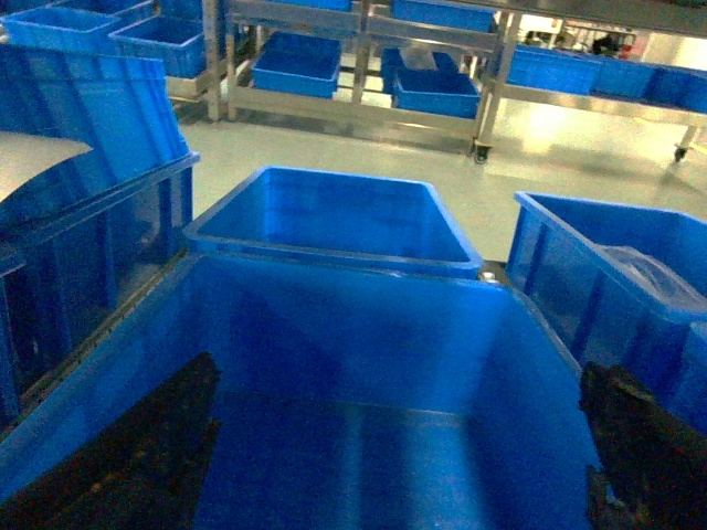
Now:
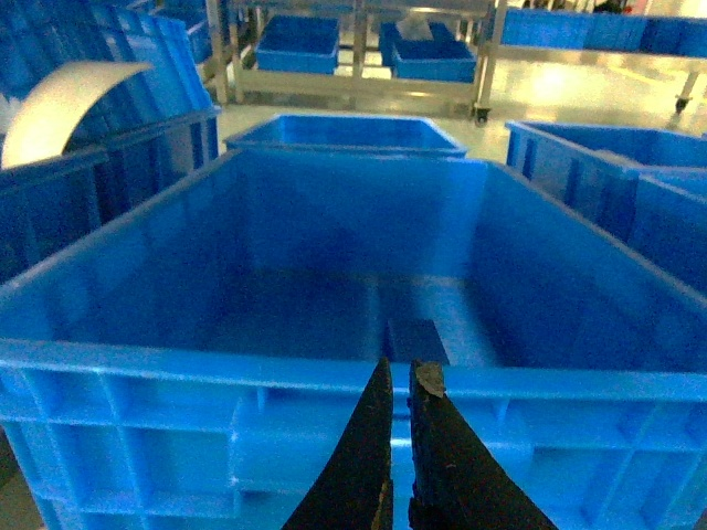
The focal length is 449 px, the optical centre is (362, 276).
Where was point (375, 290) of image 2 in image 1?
[356, 434]
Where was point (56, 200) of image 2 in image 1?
out of view
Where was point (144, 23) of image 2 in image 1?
[106, 67]
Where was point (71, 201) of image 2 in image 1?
out of view
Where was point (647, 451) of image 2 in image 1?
out of view
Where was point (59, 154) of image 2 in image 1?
out of view
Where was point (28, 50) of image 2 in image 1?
out of view
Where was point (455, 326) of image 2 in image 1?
[454, 506]
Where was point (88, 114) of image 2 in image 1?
[11, 194]
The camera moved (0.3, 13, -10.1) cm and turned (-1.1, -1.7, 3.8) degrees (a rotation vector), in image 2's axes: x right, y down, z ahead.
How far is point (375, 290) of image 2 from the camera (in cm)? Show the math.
Same point in image 1: (356, 434)
Lens distortion: small
With the camera's turn undone = (356, 434) rotated by (1.1, 1.7, -3.8) degrees = (379, 424)
Shift in y = 424 − 290 = 134 px
Pixels from centre = 424 − 276 = 148 px
Depth = (focal length × move down − pixels from centre × move ahead) ÷ shift = (449 × 13 − 148 × (-10.1)) ÷ 134 = (5837 − (-1494.8)) ÷ 134 = 7331.8 ÷ 134 = 54.7 cm
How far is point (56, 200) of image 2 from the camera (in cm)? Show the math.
Same point in image 1: out of view, so can't triangulate
Depth ≈ 42.9 cm
